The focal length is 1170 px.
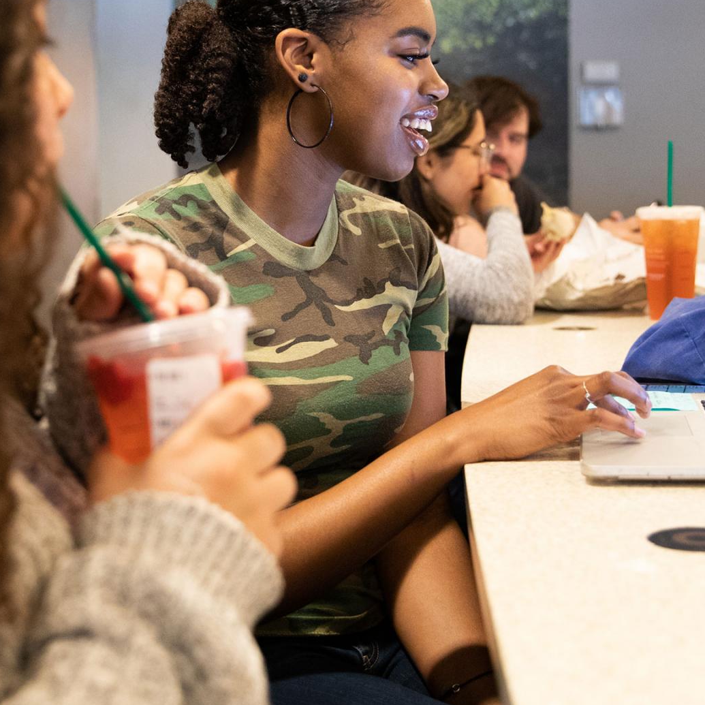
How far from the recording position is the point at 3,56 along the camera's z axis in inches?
23.4

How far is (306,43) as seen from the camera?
150 cm

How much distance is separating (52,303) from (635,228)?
237 cm

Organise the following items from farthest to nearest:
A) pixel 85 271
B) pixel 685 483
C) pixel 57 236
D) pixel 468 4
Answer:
pixel 468 4
pixel 685 483
pixel 85 271
pixel 57 236

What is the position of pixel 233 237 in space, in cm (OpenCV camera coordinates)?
(-14, -14, 139)

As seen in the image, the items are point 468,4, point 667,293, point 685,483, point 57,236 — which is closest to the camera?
point 57,236

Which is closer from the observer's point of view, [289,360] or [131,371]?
[131,371]

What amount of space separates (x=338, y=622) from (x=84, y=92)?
470cm

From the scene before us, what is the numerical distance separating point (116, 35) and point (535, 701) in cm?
464

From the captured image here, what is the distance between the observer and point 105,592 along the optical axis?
0.62 metres

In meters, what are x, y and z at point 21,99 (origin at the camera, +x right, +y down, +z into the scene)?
(-0.17, -0.13, 0.61)

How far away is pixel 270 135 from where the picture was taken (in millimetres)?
1497

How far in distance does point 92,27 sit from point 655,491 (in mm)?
5101

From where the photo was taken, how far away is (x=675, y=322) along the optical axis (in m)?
1.49

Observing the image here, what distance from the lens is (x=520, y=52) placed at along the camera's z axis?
4.86 m

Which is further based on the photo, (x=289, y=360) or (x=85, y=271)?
(x=289, y=360)

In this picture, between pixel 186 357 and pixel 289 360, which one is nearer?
pixel 186 357

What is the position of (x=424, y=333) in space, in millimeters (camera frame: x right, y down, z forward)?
(97, -26, 1569)

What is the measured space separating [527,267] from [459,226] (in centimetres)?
39

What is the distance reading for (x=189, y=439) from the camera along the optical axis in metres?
0.68

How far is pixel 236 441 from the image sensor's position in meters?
0.70

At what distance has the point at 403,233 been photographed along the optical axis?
155cm

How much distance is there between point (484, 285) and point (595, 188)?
2.86 m
